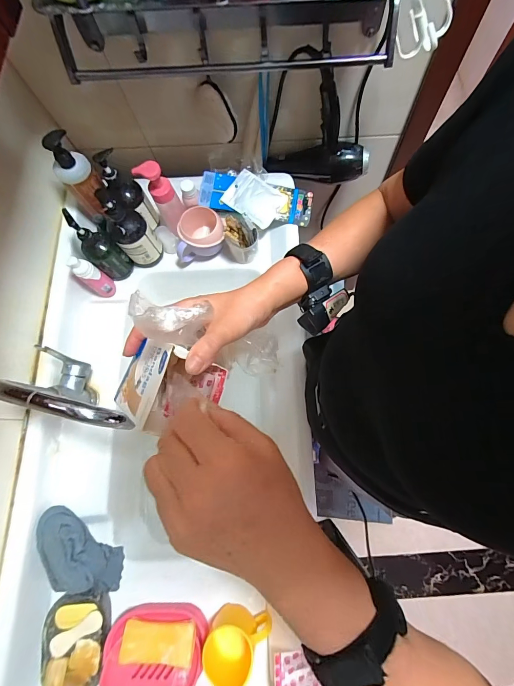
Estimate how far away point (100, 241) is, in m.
0.601
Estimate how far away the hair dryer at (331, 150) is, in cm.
65.0
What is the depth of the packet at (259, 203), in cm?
68.4
